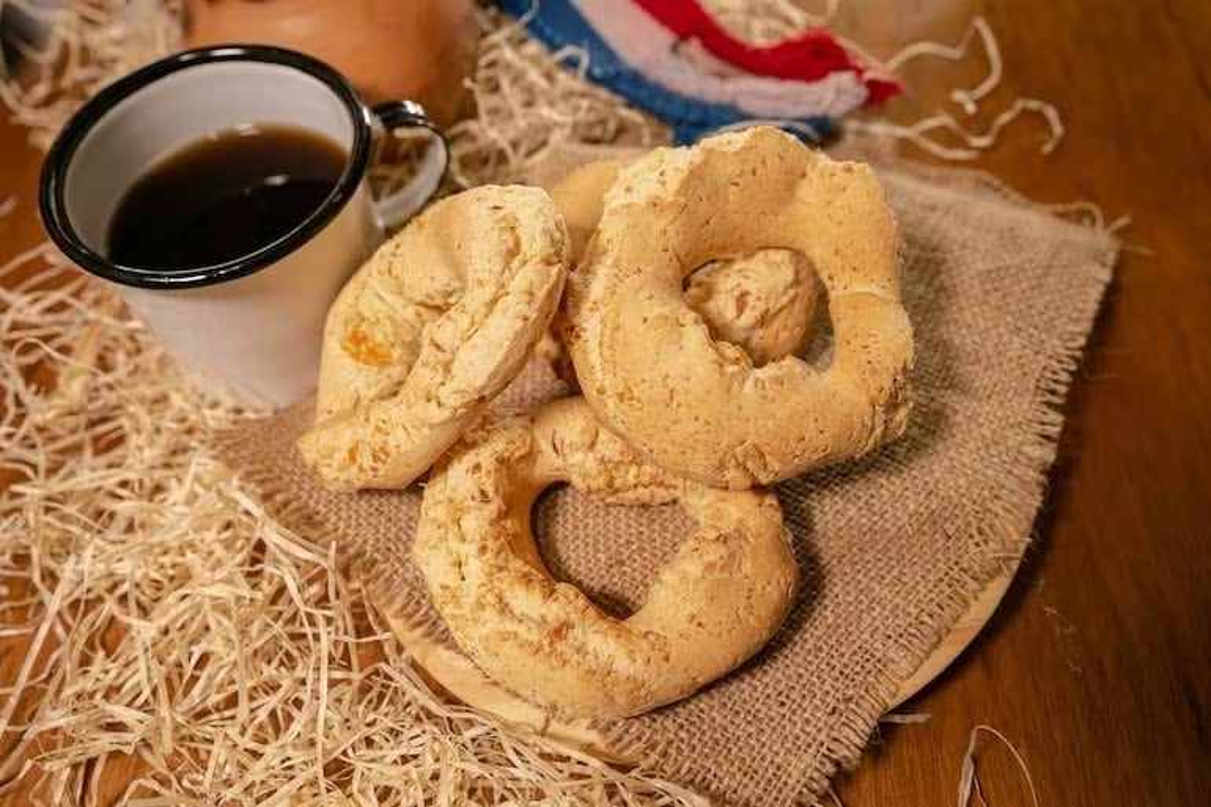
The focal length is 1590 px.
[request] In this photo, does the black mug rim lie less than 8.5 in from the point the shot was taken from?
[reply] No.
[request] If I drew a straight line from the round wooden board @ x=585, y=733 to the baked bread ring @ x=557, y=614, how long would it be? (in inches) Roughly is fine.
[reply] 1 in.
[request] How much distance lies between the white enamel mug @ x=263, y=285 and the black coffee @ x=225, y=197, point to point? (in inches) Roughly is fine.
[reply] 2 in.
[request] Roughly how far is the spot at x=323, y=634 from the spot at x=265, y=301 in the actual scene? (in inches) Roughly is fine.
[reply] 3 in.
[request] Which one is deeper in the image, the black coffee @ x=225, y=197 or the round wooden board?
[reply] The black coffee.
[request] What distance separates the white enamel mug from the camera? (in inches) Roughly is fine.
[reply] 15 in.
[request] Give me the direct distance from the black mug rim @ x=224, y=268 to the spot at x=110, y=519. (in inches) Roughly is fine.
[reply] 3 in.
[request] depth check: the spot at x=110, y=519 vs the baked bread ring @ x=557, y=614, which is farther
[reply] The spot at x=110, y=519.
